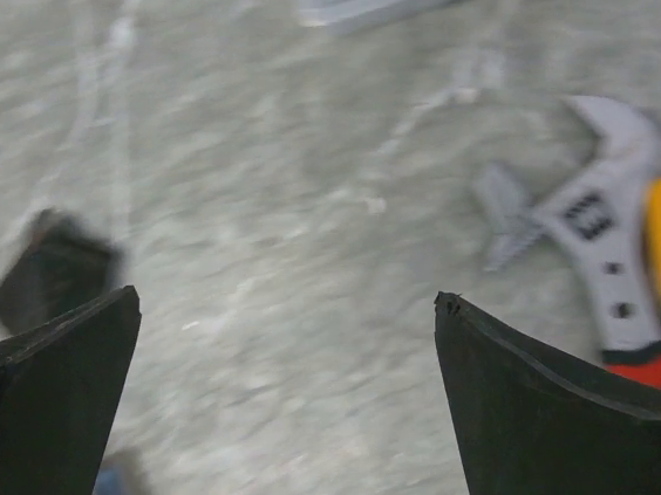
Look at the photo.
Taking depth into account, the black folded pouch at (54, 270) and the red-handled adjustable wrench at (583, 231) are 299 mm apart.
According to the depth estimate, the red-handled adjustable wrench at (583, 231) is 251 mm from the camera.
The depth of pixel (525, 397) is 90 mm.
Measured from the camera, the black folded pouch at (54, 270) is 306 mm away.
